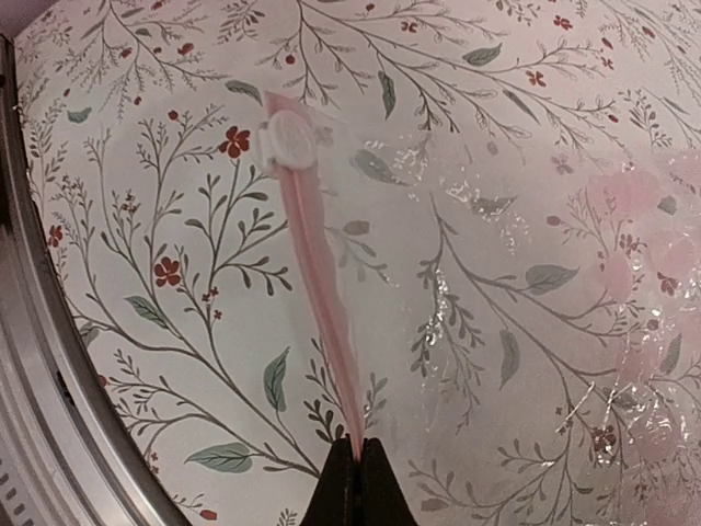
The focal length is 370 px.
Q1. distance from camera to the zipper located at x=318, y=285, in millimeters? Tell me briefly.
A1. The camera sees the zipper located at x=318, y=285 at a depth of 167 mm.

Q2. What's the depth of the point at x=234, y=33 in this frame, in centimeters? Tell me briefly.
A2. The distance between the lens and the point at x=234, y=33 is 21.1 cm.

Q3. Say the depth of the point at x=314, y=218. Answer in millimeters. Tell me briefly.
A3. Measured from the camera, the point at x=314, y=218 is 175 mm away.

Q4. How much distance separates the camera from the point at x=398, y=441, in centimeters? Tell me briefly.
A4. The distance from the camera to the point at x=398, y=441 is 14.8 cm.

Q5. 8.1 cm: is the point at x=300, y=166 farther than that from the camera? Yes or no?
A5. Yes

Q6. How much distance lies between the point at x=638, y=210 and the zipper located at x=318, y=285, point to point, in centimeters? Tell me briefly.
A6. The estimated distance from the zipper located at x=318, y=285 to the point at x=638, y=210 is 18.5 cm.

